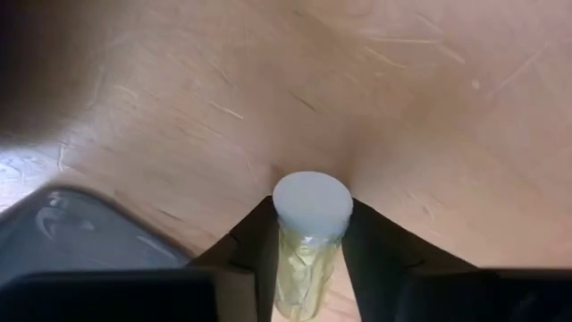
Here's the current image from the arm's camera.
Query: Looking at this photo, is pixel (417,13) or pixel (506,220) farther from where the picture was taken?
Result: Pixel (506,220).
Query: Checking: how far is pixel (427,203) from my camera right now?
Result: Around 11.0 cm.
Query: From the camera, how far is pixel (493,159)?
Result: Around 9.9 cm.
